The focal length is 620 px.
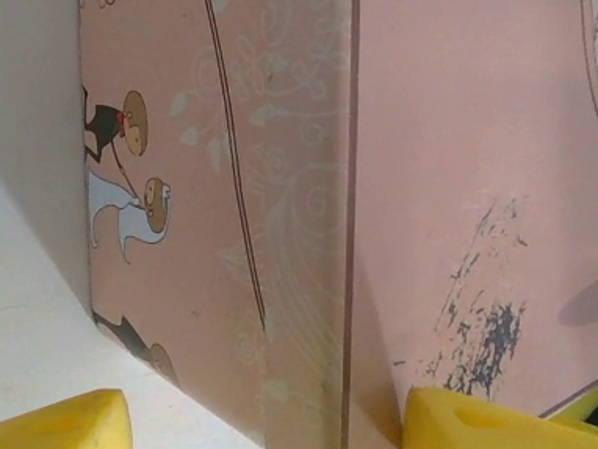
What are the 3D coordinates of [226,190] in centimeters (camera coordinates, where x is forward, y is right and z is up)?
(10.2, -1.2, 0.6)

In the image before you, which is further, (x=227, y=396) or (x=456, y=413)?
(x=227, y=396)

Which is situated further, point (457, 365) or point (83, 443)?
point (457, 365)

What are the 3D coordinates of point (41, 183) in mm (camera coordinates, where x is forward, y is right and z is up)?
(135, -58, 9)

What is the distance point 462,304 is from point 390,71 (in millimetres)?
43

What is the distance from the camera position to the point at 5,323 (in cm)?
13.5

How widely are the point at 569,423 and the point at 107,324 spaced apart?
181 mm

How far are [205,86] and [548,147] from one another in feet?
0.21

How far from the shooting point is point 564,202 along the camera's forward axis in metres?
0.13

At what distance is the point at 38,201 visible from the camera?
135 mm

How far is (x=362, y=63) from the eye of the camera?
0.08 m

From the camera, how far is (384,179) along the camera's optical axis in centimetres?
8.9

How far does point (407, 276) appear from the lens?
96mm

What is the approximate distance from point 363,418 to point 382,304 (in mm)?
17

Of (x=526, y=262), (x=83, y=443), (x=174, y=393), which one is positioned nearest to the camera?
(x=83, y=443)

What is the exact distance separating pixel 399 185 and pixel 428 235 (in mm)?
11

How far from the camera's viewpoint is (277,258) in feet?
0.30

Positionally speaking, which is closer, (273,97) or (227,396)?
(273,97)

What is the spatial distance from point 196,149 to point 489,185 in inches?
2.00

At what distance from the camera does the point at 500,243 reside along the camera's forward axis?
112mm

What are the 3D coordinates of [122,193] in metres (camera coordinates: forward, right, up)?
(0.129, -0.038, 0.007)

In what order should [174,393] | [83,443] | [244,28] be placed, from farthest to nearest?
[174,393] > [244,28] > [83,443]

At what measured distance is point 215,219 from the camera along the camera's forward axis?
0.11 metres
